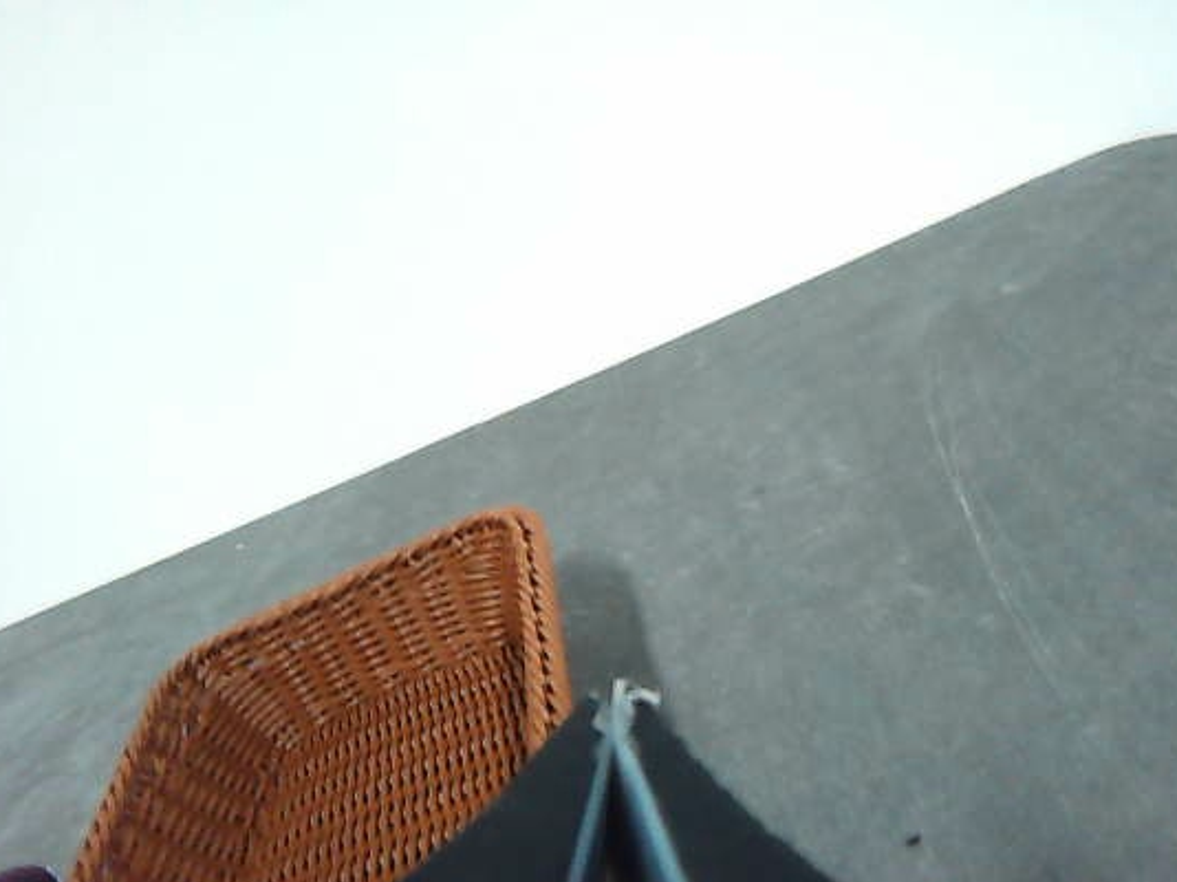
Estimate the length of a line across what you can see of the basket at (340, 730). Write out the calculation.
Actual size ≈ 18.2 cm
Opposite edges: (74, 869), (561, 637)
Size in the image = √((561 − 74)² + (869 − 637)²) = 539 px
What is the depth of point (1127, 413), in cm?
44.2
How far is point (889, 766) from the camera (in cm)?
33.0
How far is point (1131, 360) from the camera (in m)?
0.48
